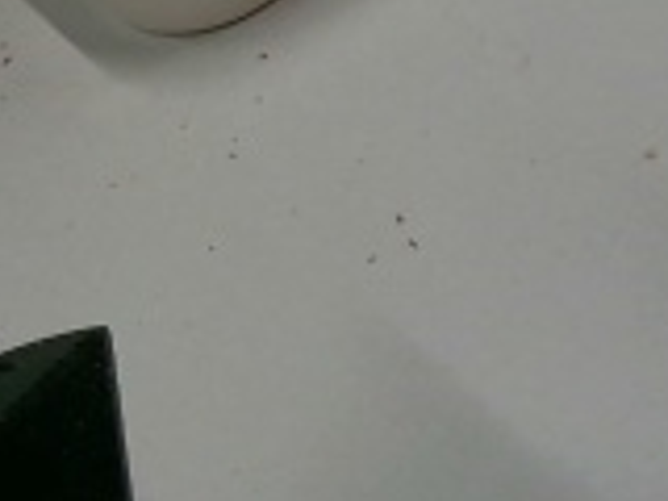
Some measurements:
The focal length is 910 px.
the surface at 56,123 minus the surface at 98,344 depth (millimetres) = 107
the surface at 361,311 depth from viewpoint (millimetres) = 148
distance from camera to the surface at 373,311 (millimetres) = 148
depth reading for the surface at 281,189 (millimetres) = 169
the surface at 465,93 depth (millimetres) = 171
sensor-to-surface at 244,298 distance (millimetres) = 157
